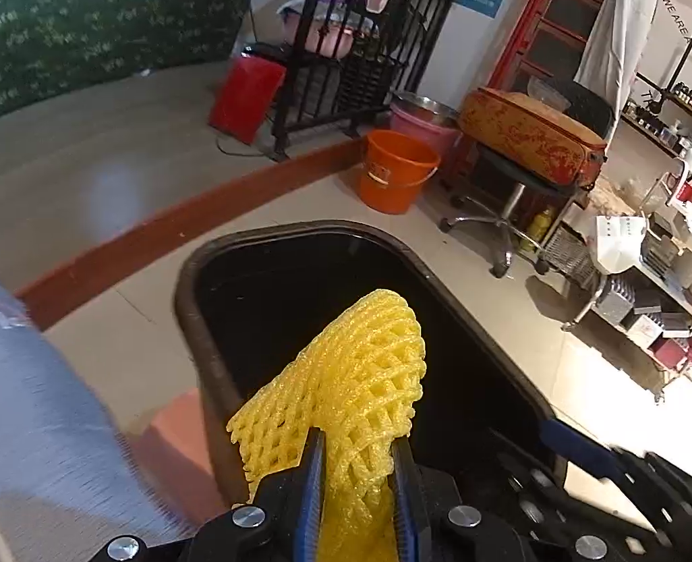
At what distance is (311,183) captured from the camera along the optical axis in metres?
1.68

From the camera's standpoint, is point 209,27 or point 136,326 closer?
point 136,326

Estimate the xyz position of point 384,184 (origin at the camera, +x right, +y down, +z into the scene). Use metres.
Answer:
(0.145, -0.375, 1.574)

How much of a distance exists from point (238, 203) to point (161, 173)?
28.5 centimetres

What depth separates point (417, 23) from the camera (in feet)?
6.00

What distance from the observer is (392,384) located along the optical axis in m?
0.12

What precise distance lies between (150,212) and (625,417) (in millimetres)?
1673

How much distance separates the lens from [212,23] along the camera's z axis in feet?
7.10

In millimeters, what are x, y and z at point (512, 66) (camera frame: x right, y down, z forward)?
(728, -988, 1580)

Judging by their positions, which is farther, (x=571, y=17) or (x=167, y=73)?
(x=167, y=73)

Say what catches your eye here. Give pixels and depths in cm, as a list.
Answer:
- black oval plastic bin [194, 313]: 25.9 cm

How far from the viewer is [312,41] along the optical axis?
124.1cm

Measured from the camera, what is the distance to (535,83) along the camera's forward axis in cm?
142.7

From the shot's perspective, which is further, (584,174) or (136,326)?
(584,174)

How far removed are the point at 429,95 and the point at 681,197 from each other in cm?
139.3

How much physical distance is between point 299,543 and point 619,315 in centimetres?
154.8

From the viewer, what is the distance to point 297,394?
0.432 feet

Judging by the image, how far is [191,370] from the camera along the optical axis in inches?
35.70
